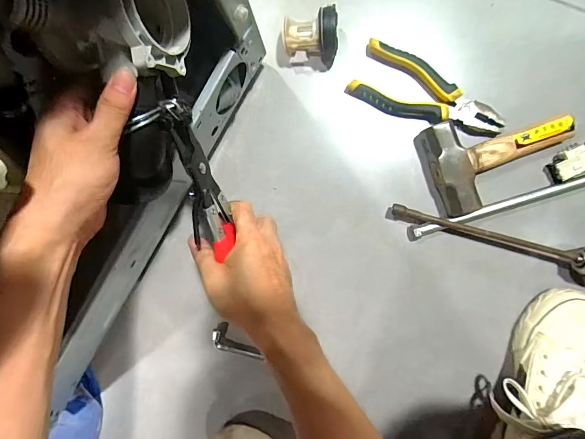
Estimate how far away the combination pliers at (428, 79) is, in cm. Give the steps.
Edge pixels: (365, 54), (504, 123)
True size parallel to the image plane ≈ 19.5 cm
Apparent size = √((504 - 365)² + (123 - 54)²) = 155 px
Focal length ≈ 350 px
Depth = focal length × true size / apparent size = 350 × 19.5 / 155 = 44.0 cm
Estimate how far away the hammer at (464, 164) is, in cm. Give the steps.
Edge pixels: (424, 177), (574, 130)
True size parallel to the image plane ≈ 19.2 cm
Apparent size = √((574 - 424)² + (177 - 130)²) = 157 px
Depth = focal length × true size / apparent size = 350 × 19.2 / 157 = 42.8 cm
